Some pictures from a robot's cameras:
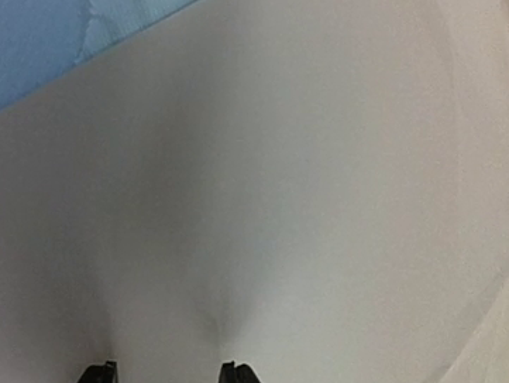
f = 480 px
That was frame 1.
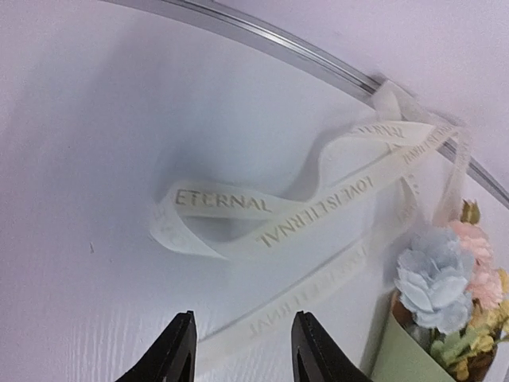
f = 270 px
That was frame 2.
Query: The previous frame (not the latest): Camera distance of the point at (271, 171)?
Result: 10.8 centimeters
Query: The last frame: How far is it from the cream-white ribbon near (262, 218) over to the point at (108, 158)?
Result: 10.5 centimeters
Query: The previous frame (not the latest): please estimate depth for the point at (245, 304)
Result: 11.0 centimeters
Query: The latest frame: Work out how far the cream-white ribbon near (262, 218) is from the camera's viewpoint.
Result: 17.5 centimeters
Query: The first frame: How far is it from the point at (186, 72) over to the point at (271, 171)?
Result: 2.9 centimeters
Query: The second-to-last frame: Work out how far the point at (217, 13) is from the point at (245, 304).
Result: 6.5 centimeters
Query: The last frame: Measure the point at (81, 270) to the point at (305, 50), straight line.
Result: 23.8 centimeters
